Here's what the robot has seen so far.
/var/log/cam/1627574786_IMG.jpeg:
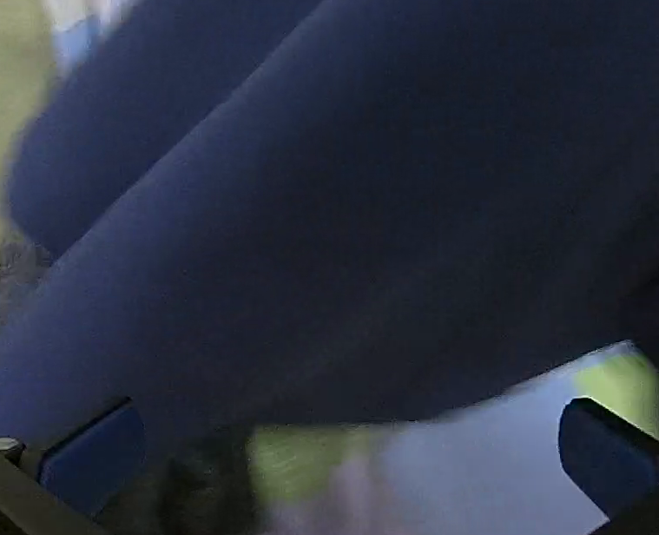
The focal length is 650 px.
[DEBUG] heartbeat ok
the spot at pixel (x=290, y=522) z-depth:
14.7 inches.
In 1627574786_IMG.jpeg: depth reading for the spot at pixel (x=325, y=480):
15.6 inches.
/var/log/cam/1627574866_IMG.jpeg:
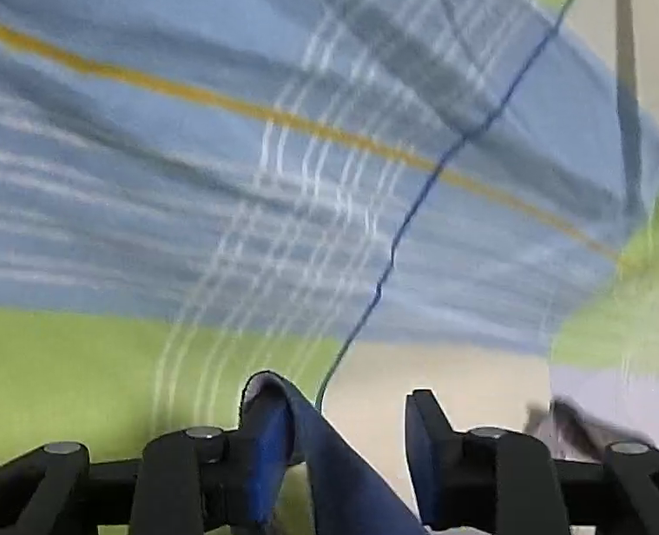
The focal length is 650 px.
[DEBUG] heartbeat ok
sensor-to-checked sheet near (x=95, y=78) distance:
5.1 inches.
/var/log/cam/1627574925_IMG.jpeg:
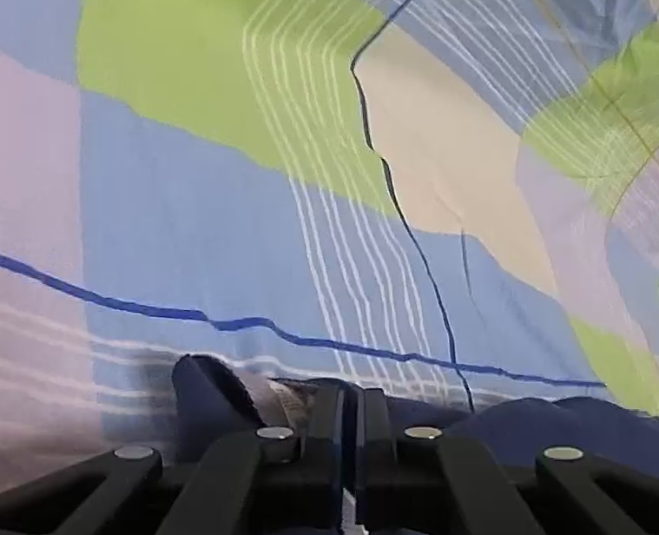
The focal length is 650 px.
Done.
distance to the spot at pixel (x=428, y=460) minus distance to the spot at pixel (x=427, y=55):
-10.3 inches.
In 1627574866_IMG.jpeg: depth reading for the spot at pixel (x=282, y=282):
7.8 inches.
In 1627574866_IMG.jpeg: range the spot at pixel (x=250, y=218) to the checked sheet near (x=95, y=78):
2.4 inches.
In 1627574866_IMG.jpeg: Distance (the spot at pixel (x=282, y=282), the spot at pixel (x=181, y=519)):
5.0 inches.
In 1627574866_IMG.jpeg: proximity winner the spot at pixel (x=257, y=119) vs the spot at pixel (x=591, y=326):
The spot at pixel (x=257, y=119).
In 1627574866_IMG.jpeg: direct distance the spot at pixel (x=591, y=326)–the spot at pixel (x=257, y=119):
10.9 inches.
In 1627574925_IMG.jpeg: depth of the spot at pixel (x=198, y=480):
3.4 inches.
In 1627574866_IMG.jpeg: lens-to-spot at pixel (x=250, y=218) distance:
6.9 inches.
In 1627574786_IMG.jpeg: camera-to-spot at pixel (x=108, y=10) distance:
16.3 inches.
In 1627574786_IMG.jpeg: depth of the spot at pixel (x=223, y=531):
14.0 inches.
